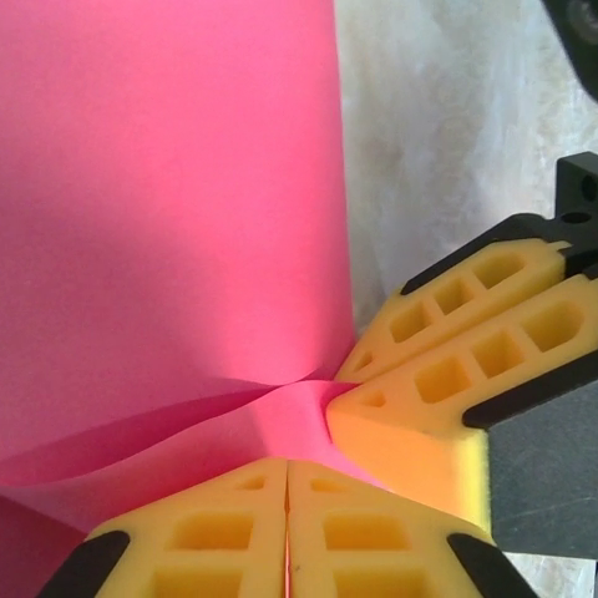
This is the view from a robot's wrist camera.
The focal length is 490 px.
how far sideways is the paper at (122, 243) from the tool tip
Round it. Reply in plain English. The horizontal offset in the image from the tool tip to the paper at (122, 243) is 3 centimetres left.
